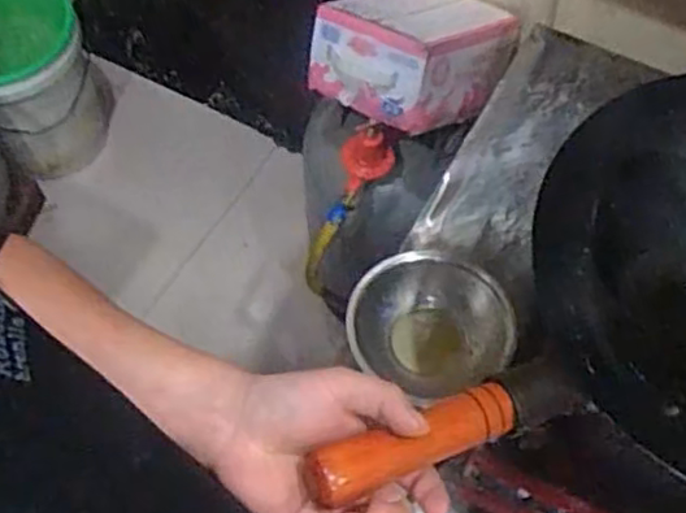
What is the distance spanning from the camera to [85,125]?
1831mm

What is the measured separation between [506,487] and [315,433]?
0.823 feet

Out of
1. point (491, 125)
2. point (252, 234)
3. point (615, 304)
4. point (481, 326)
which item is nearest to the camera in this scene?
point (615, 304)

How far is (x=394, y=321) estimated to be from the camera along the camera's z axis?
0.794 m

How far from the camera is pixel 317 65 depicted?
106.9cm

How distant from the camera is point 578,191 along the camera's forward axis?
25.32 inches

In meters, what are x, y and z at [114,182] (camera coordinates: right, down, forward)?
(-0.519, -0.168, 1.797)

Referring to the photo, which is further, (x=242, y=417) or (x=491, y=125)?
(x=491, y=125)

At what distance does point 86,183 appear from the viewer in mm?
1789

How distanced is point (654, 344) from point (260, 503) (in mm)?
337

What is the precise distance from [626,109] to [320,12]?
0.529 meters

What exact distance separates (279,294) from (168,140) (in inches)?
17.97

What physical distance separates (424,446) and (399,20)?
73.7 cm

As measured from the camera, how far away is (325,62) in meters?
1.062

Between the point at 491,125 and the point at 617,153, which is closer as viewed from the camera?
the point at 617,153

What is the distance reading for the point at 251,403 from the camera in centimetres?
44.4

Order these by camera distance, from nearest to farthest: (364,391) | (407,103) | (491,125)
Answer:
(364,391)
(491,125)
(407,103)

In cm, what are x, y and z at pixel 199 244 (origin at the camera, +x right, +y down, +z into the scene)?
(-31.6, -2.6, 173.6)

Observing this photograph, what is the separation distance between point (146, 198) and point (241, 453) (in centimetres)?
142.1

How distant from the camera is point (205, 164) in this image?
71.25 inches

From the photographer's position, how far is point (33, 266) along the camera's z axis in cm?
46.0

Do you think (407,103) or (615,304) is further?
(407,103)

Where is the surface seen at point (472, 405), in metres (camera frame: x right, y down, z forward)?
(0.078, 0.090, 0.476)
